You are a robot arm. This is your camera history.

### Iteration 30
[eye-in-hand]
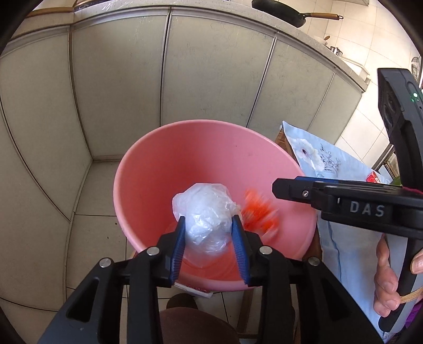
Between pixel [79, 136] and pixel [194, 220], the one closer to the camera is pixel [194, 220].
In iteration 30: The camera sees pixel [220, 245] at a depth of 11.0cm.

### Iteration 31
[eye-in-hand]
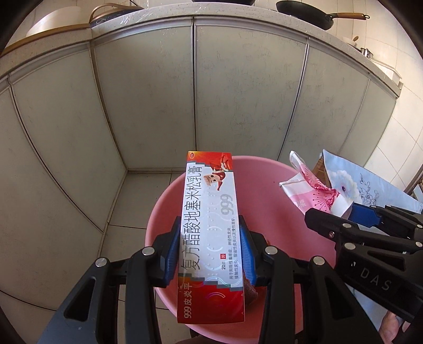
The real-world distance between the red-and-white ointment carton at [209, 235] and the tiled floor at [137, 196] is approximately 73.6cm.

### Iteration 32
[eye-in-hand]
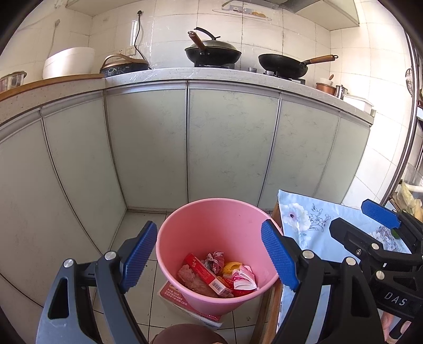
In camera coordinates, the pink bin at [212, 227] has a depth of 38.2cm.

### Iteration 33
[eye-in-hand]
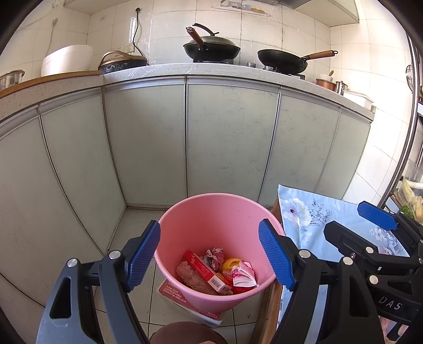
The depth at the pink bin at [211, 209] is 36.0cm.
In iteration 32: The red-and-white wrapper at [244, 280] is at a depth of 30.6cm.
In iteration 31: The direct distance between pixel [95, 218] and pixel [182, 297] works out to 61.7cm.
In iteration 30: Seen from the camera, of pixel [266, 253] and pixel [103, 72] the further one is pixel [103, 72].
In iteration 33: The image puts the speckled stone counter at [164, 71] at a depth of 51.5cm.
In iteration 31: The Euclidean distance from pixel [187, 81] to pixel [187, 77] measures 1.3cm.
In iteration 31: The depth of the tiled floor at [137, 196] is 74.5cm.
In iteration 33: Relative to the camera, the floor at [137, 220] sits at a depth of 85.1cm.
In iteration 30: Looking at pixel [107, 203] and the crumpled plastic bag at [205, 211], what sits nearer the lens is the crumpled plastic bag at [205, 211].
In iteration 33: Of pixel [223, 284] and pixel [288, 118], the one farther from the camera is pixel [288, 118].
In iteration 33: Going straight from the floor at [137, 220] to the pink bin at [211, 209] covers 66.6cm.
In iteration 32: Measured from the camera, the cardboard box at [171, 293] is 36.3cm away.
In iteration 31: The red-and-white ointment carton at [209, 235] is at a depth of 10.2cm.
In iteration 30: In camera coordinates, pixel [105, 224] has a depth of 55.4cm.
